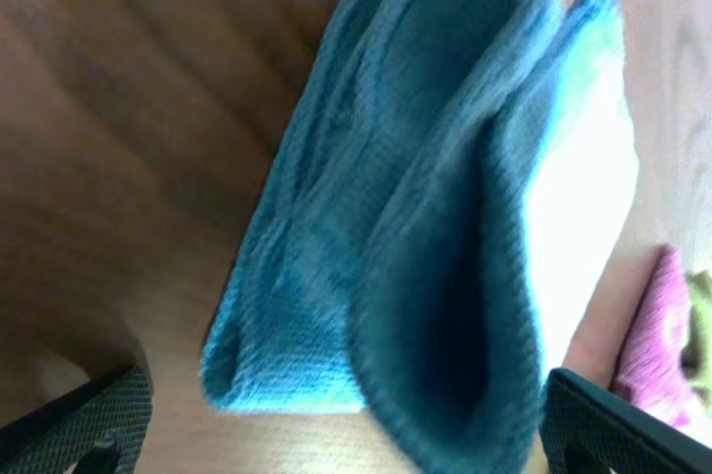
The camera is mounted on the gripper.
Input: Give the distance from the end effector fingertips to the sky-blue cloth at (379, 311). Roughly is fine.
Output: 3 cm.
